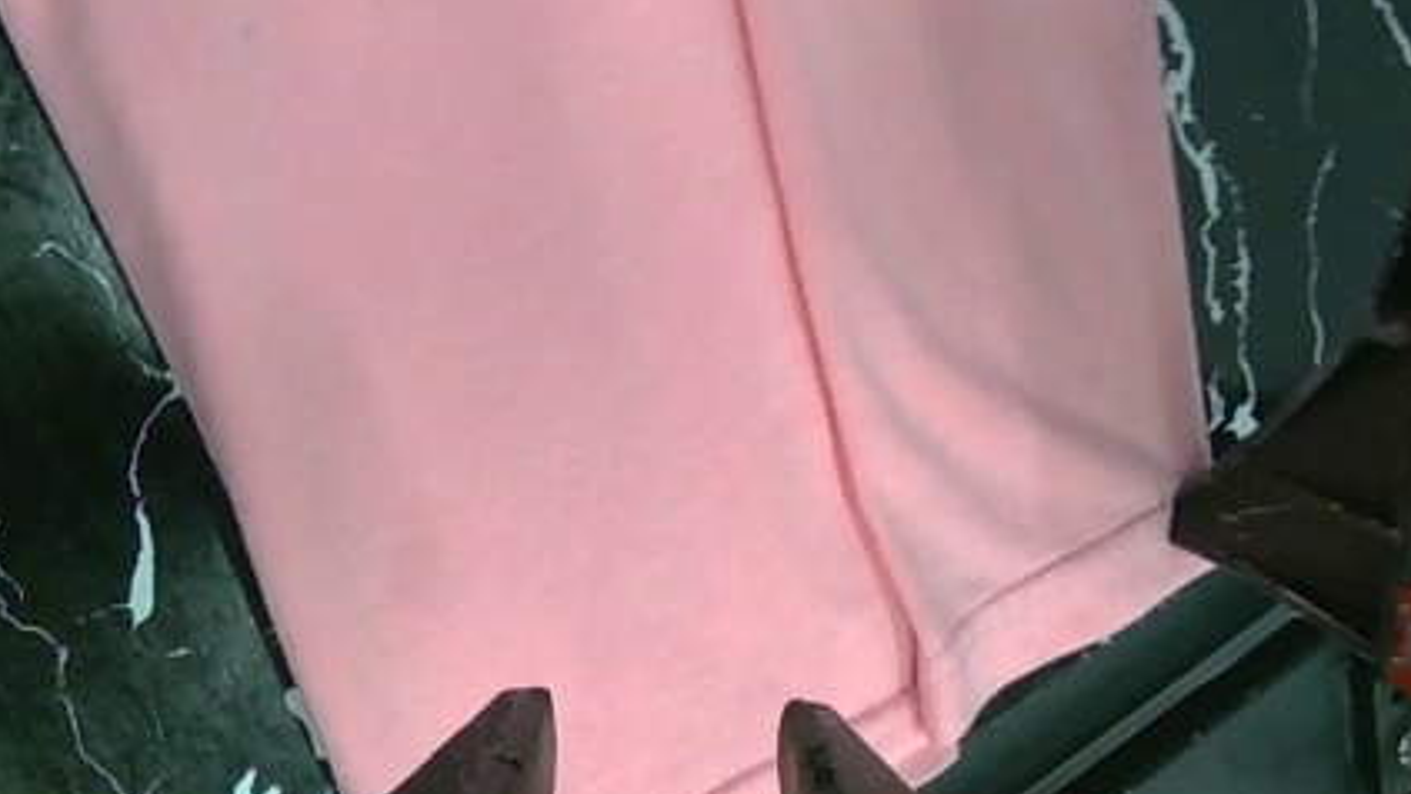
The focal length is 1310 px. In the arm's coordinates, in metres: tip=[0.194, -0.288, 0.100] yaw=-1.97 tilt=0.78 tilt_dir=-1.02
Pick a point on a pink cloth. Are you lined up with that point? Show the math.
Pink cloth: at (622, 158)
Going straight down, the gripper lands at: (415, 561)
Offset right in the picture ≈ 0.038 m
Offset up in the picture ≈ 0.066 m
Picture right, in the arm's axes = (cos(yaw), sin(yaw)) = (cos(-1.97), sin(-1.97)) = (-0.389, -0.921)
Picture up, in the arm's axes = (-sin(yaw), cos(yaw)) = (0.921, -0.389)
Move = offset right * picture right + offset up * picture up = 0.038 * (-0.389, -0.921) + 0.066 * (0.921, -0.389) = (0.046, -0.061) m
New position = tip + move = (0.194, -0.288) + (0.046, -0.061) = (0.240, -0.349) m
Distance to move = sqrt(0.046^2 + (-0.061)^2) = 0.076 m
Lined up (within 0.02 m)? 0.076 >= 0.02, so no
